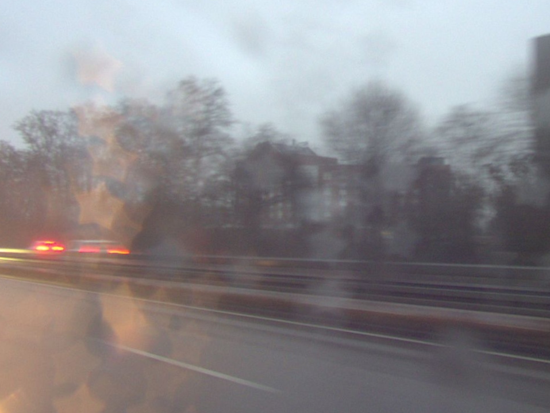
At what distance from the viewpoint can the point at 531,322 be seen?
31.3ft

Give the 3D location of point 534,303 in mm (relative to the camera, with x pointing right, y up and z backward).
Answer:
(3914, -1418, -8173)

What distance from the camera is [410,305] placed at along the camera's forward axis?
32.7 feet

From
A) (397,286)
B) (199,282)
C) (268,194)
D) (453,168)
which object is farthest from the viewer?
(268,194)

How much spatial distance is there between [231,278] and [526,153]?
21.3m

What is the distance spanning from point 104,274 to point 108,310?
7455 millimetres

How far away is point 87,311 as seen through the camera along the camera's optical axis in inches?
514

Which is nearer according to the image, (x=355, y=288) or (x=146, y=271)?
(x=355, y=288)

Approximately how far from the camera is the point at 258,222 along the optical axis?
42.0 m

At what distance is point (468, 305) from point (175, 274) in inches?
376

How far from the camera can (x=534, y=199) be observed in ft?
104

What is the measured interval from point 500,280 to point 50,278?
21148 millimetres

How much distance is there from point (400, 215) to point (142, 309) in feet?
81.9

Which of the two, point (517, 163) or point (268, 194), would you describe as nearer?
point (517, 163)

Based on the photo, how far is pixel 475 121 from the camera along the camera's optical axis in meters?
33.0

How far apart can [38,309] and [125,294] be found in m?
4.22

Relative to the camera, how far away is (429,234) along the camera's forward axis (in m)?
33.2

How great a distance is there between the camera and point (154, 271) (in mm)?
17397

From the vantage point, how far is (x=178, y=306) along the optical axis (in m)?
14.2

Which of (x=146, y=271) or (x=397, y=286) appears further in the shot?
(x=146, y=271)

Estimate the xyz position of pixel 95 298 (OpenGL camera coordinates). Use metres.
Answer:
(-4.84, -2.47, -16.61)

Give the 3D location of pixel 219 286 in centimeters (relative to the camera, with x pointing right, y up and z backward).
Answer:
(-132, -193, -1461)

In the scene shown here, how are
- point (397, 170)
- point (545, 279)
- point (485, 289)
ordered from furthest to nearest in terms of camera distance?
point (397, 170)
point (485, 289)
point (545, 279)
